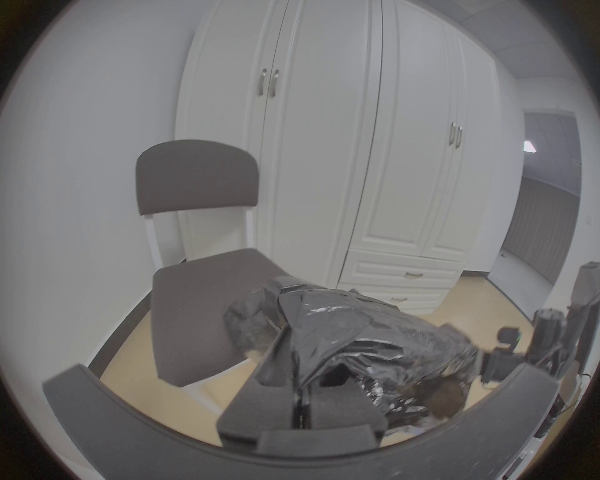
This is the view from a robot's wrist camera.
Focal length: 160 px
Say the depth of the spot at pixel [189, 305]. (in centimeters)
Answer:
31.0
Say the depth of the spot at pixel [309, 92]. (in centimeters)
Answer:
44.7
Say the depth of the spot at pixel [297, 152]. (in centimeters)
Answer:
54.2
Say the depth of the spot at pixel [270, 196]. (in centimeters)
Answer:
61.2
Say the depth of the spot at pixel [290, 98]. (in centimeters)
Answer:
45.9
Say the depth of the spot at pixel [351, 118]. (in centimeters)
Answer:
48.1
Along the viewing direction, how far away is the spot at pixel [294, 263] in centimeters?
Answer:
73.6
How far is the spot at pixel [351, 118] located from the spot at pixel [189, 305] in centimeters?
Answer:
74.7
